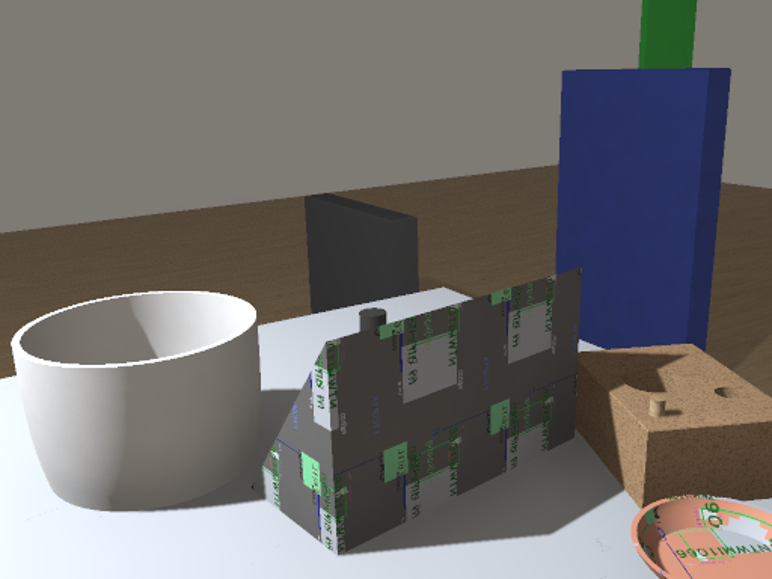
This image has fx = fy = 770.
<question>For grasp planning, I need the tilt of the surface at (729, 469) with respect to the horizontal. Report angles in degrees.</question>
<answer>90</answer>
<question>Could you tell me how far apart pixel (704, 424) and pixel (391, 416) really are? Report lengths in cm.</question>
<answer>14</answer>
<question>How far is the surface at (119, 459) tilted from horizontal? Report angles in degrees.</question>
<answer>85</answer>
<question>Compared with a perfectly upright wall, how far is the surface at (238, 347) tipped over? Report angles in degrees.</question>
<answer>0</answer>
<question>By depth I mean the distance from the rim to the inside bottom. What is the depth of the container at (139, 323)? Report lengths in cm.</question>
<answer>7</answer>
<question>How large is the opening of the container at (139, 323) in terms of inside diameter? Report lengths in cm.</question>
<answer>11</answer>
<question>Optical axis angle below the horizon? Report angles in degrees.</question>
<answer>16</answer>
